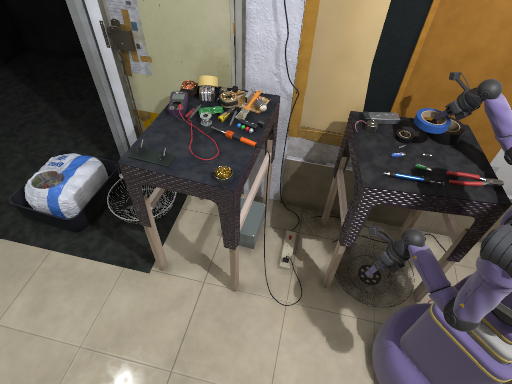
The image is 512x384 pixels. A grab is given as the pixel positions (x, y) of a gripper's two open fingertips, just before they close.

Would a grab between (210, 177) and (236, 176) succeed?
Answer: Yes

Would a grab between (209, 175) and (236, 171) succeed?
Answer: Yes

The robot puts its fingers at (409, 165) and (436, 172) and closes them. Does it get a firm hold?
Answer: Yes

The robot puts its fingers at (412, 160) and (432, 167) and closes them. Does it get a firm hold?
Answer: No

